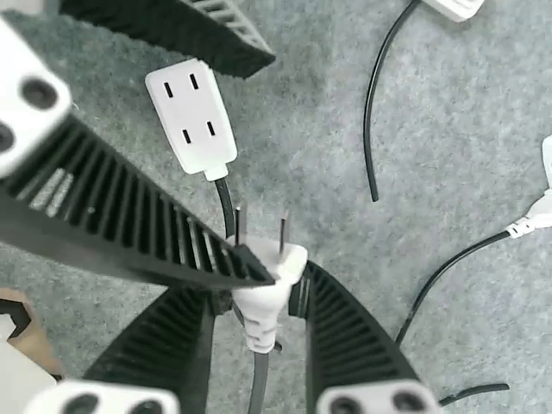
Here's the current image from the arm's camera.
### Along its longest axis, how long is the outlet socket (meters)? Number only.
0.06

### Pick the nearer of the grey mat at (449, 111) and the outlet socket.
outlet socket

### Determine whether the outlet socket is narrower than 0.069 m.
yes

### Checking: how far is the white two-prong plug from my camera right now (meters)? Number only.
0.12

